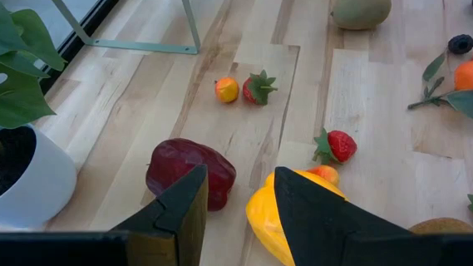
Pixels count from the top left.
Question: Laying a cloth over one half of the frame, right or left, which half leaves the potted plant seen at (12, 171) uncovered?
Answer: right

Question: If you sort the yellow pepper seen at (261, 207) and the potted plant by negative x ascending, which is at index 0, the potted plant or the yellow pepper seen at (261, 207)?
Answer: the yellow pepper

Question: Scanning the photo bottom row first and moving up, which gets encountered earlier, the yellow fruit seen at (226, 89) or the yellow pepper seen at (261, 207)?
Answer: the yellow pepper

Question: If a printer prints this photo starting from its bottom edge, which of the yellow fruit seen at (226, 89) or the yellow pepper seen at (261, 207) gets printed first?
Answer: the yellow pepper

